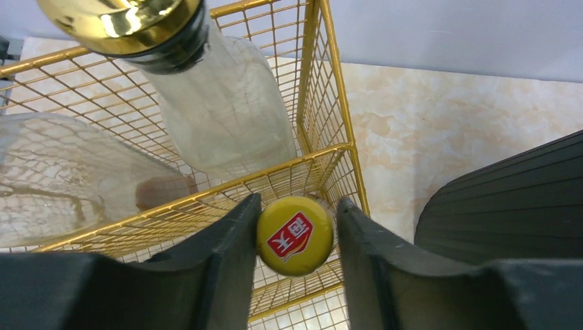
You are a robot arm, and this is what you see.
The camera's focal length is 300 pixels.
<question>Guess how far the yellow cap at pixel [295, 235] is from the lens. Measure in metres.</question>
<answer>Depth: 0.119 metres.</answer>
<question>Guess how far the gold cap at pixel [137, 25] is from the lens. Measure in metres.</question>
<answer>Depth: 0.062 metres.</answer>
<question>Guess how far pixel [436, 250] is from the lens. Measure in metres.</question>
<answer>Depth: 0.281 metres.</answer>
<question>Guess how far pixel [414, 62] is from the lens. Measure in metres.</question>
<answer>Depth: 0.372 metres.</answer>
